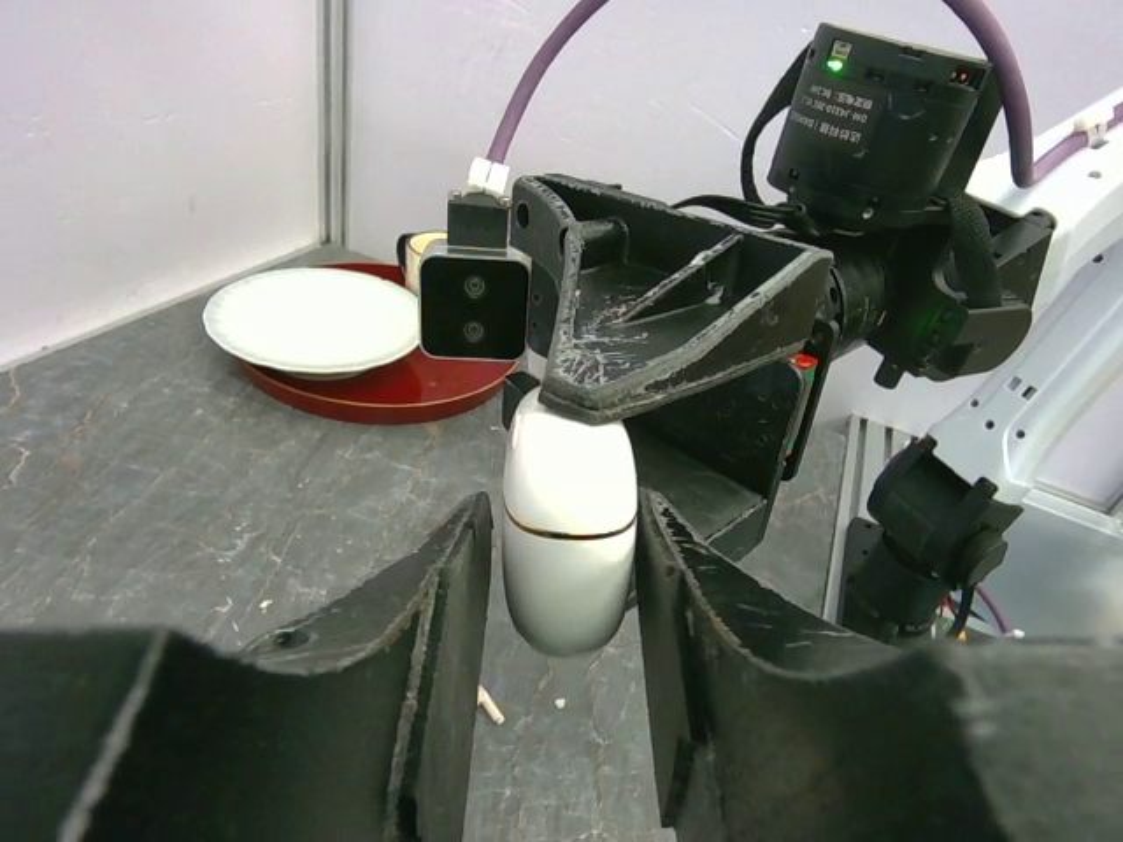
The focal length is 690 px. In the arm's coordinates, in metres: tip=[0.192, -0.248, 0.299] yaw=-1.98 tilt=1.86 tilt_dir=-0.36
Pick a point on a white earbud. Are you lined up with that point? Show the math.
White earbud: pixel (571, 469)
Going straight down, the gripper lands at: (563, 509)
Offset right in the picture ≈ -0.003 m
Offset up in the picture ≈ -0.022 m, ignoring height (the point only appears above the landing spot because of the viewpoint)
Picture right, in the arm's axes = (cos(yaw), sin(yaw)) = (cos(-1.98), sin(-1.98)) = (-0.398, -0.917)
Picture up, in the arm's axes = (-sin(yaw), cos(yaw)) = (0.917, -0.398)
Move = offset right × picture right + offset up × picture up = -0.003 × (-0.398, -0.917) + (-0.022) × (0.917, -0.398) = (-0.019, 0.012) m
Goal = tip + move = (0.192, -0.248) + (-0.019, 0.012) = (0.173, -0.236) m
Distance to move = √((-0.019)² + 0.012²) = 0.022 m
Lined up (within 0.02 m)? 0.022 ≥ 0.02, so no
